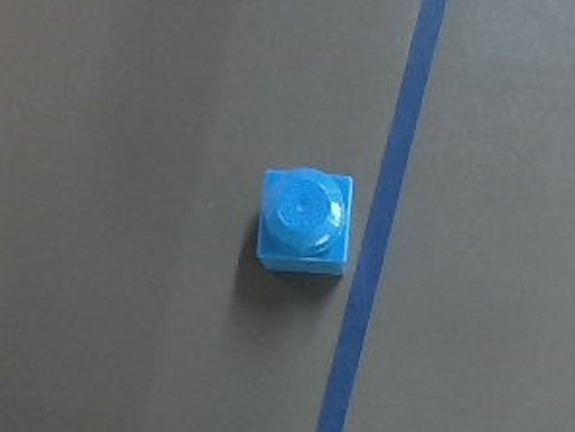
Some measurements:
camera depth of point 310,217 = 29.7 centimeters
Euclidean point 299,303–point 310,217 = 5.9 centimeters
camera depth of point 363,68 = 36.1 centimeters
